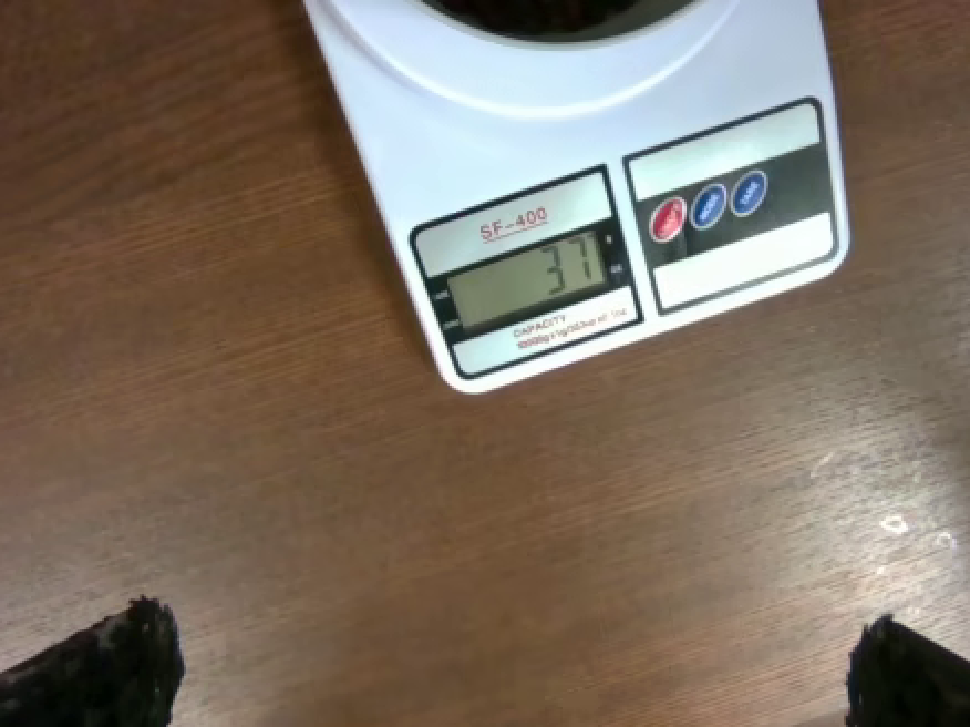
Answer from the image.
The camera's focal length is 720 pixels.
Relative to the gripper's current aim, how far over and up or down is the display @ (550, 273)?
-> Right by 8 millimeters, up by 3 millimeters.
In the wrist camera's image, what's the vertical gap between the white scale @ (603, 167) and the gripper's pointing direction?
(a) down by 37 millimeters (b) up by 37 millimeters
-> (b)
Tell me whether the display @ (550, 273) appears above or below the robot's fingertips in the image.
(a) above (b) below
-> (a)
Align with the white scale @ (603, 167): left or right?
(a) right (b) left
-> (a)
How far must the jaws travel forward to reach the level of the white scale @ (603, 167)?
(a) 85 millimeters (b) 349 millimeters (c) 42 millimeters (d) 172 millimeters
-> (d)
